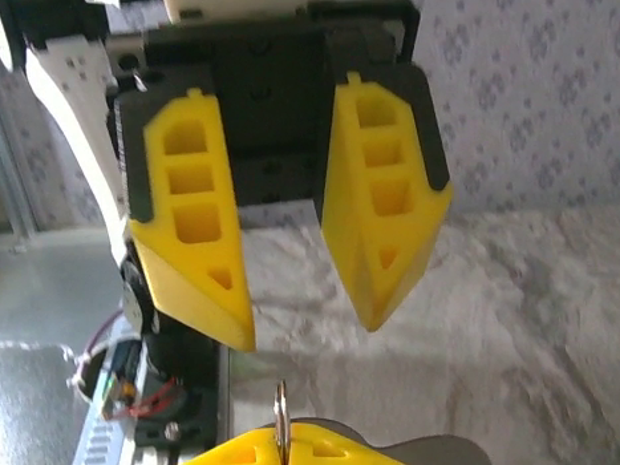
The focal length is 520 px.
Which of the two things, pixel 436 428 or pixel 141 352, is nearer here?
pixel 436 428

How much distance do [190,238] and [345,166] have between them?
0.044 meters

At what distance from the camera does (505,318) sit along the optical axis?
1.857 feet

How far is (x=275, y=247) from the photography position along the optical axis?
2.275 ft

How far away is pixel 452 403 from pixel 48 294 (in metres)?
0.475

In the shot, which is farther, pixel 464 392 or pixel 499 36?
pixel 499 36

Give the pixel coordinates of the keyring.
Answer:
[280,407]

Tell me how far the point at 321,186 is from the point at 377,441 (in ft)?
1.068

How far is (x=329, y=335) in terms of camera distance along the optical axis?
1.791 ft

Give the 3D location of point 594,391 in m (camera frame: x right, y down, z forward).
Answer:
(0.258, 0.145, 0.477)

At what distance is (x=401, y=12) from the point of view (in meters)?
0.167

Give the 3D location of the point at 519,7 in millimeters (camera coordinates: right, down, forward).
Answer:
(266, -285, 687)

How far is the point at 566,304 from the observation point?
0.586 metres

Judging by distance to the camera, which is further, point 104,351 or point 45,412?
point 104,351

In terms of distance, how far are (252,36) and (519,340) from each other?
0.483 metres

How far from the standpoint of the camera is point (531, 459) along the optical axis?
417 mm

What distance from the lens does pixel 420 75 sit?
145 millimetres

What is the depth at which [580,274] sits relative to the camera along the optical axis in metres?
0.635
